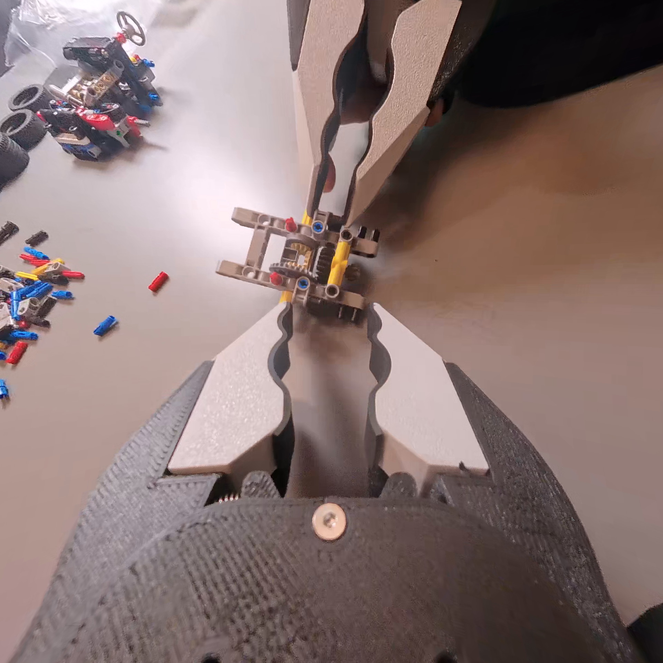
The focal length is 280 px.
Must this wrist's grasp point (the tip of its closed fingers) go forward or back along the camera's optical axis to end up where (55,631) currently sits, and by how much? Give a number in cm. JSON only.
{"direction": "back", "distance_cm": 11.1}

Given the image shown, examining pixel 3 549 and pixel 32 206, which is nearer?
pixel 3 549

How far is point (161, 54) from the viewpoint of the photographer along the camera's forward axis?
1.038ft

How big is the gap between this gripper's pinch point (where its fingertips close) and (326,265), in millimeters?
23

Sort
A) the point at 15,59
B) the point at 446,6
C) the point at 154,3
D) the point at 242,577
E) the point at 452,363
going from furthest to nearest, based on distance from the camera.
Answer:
the point at 15,59
the point at 154,3
the point at 446,6
the point at 452,363
the point at 242,577

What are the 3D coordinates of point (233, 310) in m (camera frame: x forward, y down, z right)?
(0.182, -0.014, -0.064)

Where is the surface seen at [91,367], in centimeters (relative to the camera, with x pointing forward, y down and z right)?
(18.3, 2.4, -15.7)

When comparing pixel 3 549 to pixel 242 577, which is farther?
pixel 3 549

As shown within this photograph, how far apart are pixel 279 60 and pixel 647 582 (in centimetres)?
43.9

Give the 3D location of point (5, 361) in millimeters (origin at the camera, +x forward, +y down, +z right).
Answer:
(194, 21, -228)

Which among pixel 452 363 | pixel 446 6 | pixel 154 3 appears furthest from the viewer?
pixel 154 3

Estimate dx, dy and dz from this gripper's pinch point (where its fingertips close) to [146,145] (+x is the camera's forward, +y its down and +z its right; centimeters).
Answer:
(10.7, -15.9, -17.3)

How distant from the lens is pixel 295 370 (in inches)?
6.35

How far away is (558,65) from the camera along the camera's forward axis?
0.191 m

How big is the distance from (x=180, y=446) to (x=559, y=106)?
30.6 cm

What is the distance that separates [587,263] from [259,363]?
18.7cm

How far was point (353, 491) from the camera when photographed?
0.135 metres

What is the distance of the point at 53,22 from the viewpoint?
311 mm

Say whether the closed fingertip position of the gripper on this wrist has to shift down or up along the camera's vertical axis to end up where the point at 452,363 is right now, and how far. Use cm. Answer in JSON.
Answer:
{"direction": "down", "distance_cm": 2.5}

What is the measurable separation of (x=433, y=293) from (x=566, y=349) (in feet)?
0.235

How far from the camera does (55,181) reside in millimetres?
261

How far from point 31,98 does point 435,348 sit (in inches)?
19.34

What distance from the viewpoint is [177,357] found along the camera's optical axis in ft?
0.576

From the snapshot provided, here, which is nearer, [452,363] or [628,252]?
[452,363]

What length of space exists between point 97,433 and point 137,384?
0.034 m

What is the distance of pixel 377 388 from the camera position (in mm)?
96

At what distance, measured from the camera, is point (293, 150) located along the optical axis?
228mm
